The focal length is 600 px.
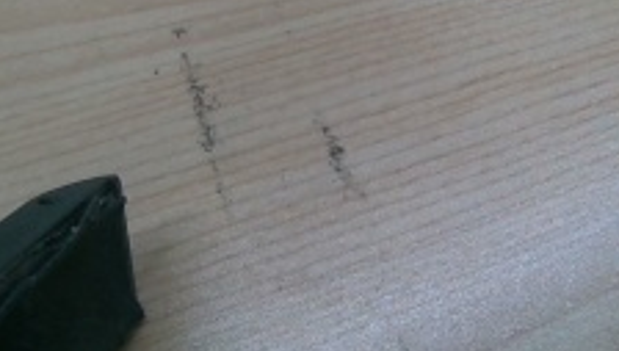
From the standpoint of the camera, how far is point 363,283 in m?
0.097

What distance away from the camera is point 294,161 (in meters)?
0.108

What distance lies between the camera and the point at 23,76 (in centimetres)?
12.2

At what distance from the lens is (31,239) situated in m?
0.069

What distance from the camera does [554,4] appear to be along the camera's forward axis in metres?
0.118

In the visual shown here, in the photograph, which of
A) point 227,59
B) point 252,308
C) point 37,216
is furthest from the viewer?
point 227,59

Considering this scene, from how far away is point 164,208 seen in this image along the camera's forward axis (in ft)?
0.349

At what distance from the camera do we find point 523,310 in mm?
93

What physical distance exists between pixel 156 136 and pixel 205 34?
0.024 metres

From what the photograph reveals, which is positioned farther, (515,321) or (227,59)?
(227,59)

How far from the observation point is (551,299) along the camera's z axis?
9.3cm

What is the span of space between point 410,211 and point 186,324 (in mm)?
41

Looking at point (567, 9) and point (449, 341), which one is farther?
point (567, 9)

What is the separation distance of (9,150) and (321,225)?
60 mm

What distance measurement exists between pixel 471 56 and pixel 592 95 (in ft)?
0.079

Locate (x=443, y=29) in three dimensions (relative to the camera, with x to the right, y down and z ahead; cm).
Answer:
(2.7, -2.9, 11.8)

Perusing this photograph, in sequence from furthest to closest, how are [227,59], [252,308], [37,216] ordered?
[227,59], [252,308], [37,216]

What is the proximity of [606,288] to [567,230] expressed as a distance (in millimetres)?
11

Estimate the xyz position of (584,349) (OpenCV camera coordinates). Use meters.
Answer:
(0.042, 0.027, 0.090)

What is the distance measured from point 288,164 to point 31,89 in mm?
53

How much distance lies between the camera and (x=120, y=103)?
0.383 ft

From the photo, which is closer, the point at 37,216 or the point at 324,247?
the point at 37,216

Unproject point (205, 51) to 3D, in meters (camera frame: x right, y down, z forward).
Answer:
(-0.020, -0.025, 0.121)
